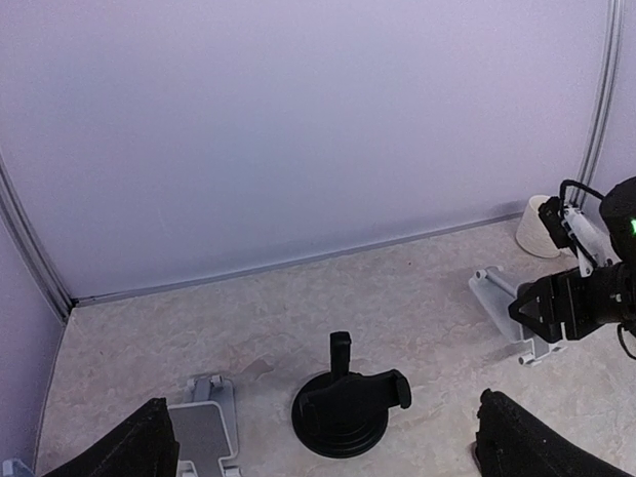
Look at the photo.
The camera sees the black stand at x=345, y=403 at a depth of 9.3in.
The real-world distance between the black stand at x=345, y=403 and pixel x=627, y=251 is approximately 9.5in.
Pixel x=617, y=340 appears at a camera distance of 16.5in.
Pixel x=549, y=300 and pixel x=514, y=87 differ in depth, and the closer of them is pixel x=549, y=300.
